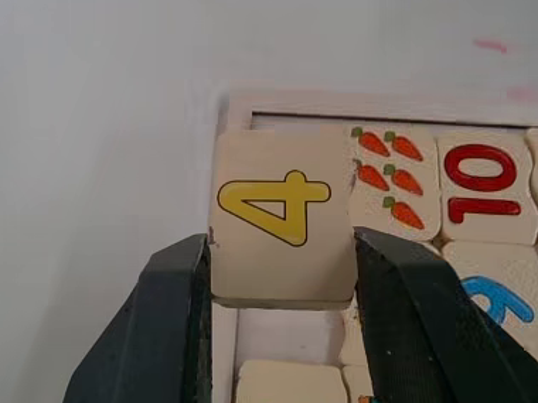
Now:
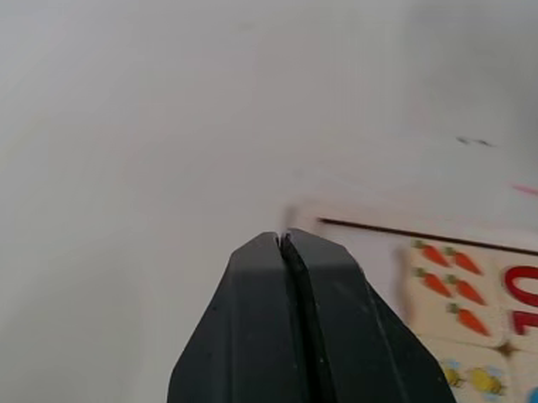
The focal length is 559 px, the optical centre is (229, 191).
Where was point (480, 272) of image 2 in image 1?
[421, 157]
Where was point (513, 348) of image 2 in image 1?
[446, 239]
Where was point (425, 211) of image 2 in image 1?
[369, 88]
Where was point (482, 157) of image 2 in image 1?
[440, 11]
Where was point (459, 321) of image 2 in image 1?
[393, 216]
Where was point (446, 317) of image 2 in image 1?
[380, 212]
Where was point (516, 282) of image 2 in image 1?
[458, 164]
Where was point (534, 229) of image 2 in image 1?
[489, 96]
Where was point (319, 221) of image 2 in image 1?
[251, 114]
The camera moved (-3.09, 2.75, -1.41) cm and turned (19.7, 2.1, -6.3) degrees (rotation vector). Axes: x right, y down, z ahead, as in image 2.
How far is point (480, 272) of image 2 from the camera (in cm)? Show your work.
Same point in image 1: (421, 157)
Lens distortion: small
Corrected for the turn = (421, 157) rotated by (-19.7, -2.1, 6.3) degrees = (398, 374)
Shift in y = 374 - 272 = 102 px
Pixels from centre = 374 - 191 = 183 px
Depth = (focal length * move down - pixels from centre * move ahead) / shift = (559 * 2.75 - 183 * (-1.41)) / 102 = (1537.25 - (-258.03)) / 102 = 1795.28 / 102 = 17.6 cm
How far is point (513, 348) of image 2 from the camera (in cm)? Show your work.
Same point in image 1: (446, 239)
Lens distortion: small
Corrected for the turn = (446, 239) rotated by (-19.7, -2.1, 6.3) degrees = (425, 470)
Shift in y = 470 - 348 = 122 px
Pixels from centre = 470 - 191 = 279 px
Depth = (focal length * move down - pixels from centre * move ahead) / shift = (559 * 2.75 - 279 * (-1.41)) / 122 = (1537.25 - (-393.39)) / 122 = 1930.64 / 122 = 15.8 cm
